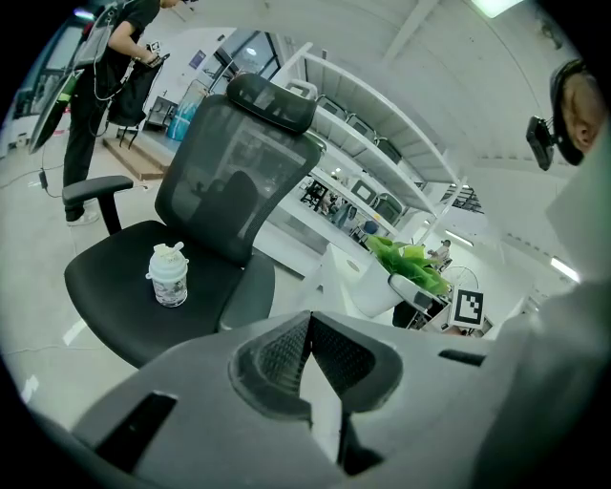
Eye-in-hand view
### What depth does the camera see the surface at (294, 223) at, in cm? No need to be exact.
About 194 centimetres.

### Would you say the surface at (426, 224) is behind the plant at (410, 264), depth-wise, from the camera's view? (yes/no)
Yes.

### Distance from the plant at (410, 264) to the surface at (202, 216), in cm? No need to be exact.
About 61 centimetres.

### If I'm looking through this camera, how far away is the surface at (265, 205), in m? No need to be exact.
About 0.47 metres.

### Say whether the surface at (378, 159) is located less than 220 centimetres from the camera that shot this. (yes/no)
Yes.

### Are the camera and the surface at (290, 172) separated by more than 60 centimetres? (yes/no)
No.

